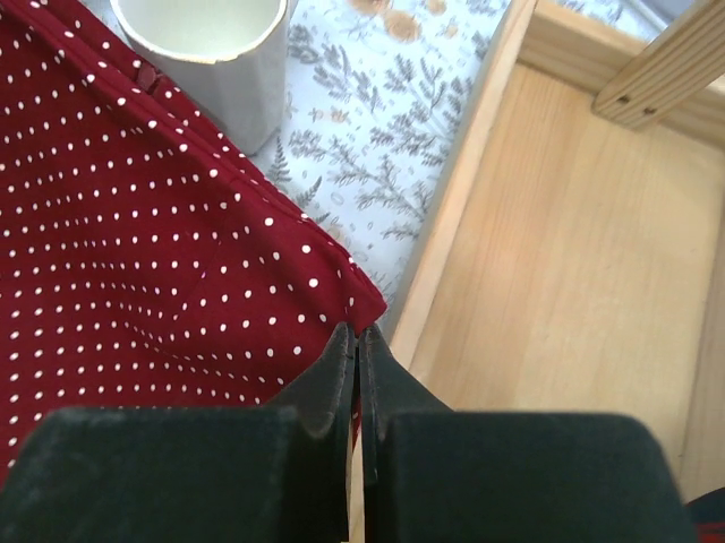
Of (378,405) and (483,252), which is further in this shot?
(483,252)

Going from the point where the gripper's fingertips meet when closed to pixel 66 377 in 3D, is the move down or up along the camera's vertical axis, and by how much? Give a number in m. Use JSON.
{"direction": "down", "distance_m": 0.032}

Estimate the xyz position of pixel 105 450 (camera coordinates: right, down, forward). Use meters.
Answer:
(-0.019, 0.013, 0.032)

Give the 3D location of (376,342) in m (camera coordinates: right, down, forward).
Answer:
(0.004, 0.018, 0.121)

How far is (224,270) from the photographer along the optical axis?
0.193 meters

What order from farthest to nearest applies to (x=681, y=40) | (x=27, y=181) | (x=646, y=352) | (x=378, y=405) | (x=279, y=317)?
1. (x=646, y=352)
2. (x=681, y=40)
3. (x=27, y=181)
4. (x=279, y=317)
5. (x=378, y=405)

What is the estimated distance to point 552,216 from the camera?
13.01 inches

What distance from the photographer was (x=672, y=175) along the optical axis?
35.2 cm

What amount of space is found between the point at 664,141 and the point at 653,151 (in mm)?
14

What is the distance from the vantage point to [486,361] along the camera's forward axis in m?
0.299

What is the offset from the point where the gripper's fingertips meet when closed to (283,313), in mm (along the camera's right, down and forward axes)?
(-31, -4, 31)

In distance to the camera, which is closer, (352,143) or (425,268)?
(425,268)

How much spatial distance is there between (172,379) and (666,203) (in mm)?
372

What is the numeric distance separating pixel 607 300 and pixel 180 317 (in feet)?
0.937

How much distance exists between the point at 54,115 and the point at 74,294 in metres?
0.090

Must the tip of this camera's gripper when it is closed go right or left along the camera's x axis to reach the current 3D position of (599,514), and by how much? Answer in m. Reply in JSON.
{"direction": "right", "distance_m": 0.017}

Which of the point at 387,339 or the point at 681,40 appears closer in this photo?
the point at 387,339

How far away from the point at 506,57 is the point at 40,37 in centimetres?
26.7

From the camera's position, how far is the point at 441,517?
0.096ft

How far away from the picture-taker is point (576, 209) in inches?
13.16

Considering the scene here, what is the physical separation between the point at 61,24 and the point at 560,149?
0.324m

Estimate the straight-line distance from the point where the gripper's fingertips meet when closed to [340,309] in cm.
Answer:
1.6

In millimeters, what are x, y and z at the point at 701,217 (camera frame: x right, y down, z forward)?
(267, -46, 346)

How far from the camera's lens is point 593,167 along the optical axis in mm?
345

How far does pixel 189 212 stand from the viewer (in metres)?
0.199

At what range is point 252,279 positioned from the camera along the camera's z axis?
0.617 ft

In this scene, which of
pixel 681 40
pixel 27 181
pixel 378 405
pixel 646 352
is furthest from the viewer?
pixel 646 352
